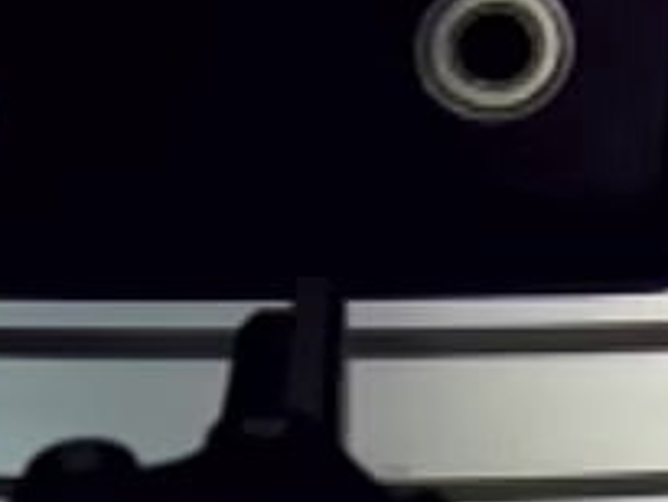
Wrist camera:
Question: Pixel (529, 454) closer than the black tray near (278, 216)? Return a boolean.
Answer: false

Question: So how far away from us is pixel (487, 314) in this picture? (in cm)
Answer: It's 31.2 centimeters away.

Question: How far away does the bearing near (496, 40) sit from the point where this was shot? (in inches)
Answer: Roughly 10.5 inches.

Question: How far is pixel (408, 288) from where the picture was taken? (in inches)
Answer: Depth: 11.5 inches.

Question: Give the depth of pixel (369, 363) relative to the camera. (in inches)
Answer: Its depth is about 12.7 inches.

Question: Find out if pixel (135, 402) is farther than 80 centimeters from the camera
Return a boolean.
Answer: false

